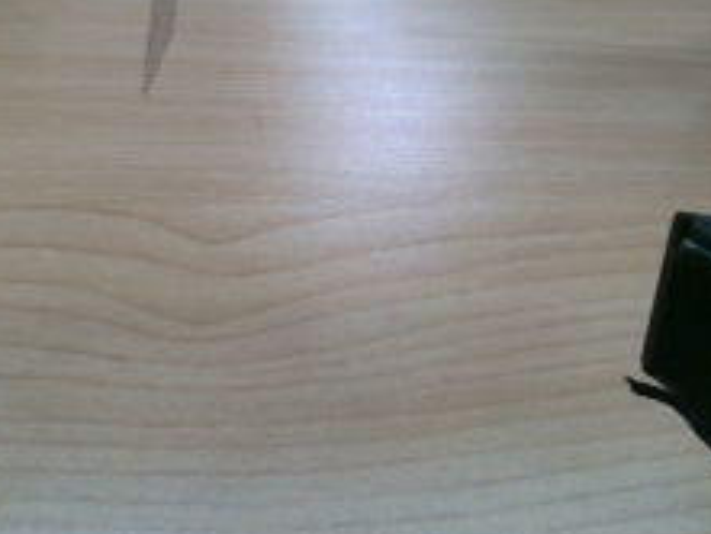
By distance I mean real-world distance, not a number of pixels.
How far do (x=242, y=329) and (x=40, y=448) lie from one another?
0.146ft

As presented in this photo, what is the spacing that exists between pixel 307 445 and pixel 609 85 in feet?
0.532

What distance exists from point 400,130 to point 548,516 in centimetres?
10.8

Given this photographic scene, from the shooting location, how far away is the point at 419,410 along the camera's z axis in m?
0.135

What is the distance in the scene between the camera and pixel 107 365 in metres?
0.128

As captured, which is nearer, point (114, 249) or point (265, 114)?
point (114, 249)

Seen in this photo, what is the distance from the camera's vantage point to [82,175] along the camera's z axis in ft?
0.536

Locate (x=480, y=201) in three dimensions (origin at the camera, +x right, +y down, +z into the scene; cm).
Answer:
(3.0, -1.7, 18.0)

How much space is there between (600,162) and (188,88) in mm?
115

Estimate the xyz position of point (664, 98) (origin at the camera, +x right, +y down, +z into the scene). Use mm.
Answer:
(92, -52, 229)

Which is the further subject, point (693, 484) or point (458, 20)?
point (458, 20)

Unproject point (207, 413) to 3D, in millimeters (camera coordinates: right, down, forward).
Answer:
(-27, 27, 125)

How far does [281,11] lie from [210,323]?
0.461 feet

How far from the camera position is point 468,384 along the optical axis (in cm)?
14.1

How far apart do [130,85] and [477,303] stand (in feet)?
0.378

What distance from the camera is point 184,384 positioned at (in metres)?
0.129

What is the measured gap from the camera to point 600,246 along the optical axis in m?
0.175

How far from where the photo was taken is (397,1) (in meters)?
0.254

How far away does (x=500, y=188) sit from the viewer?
0.185m

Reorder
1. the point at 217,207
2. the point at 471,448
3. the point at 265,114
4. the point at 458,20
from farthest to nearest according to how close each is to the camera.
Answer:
the point at 458,20
the point at 265,114
the point at 217,207
the point at 471,448

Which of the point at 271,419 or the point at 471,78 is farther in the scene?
the point at 471,78

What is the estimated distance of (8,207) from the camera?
15.2 centimetres

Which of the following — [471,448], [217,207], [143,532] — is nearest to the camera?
[143,532]
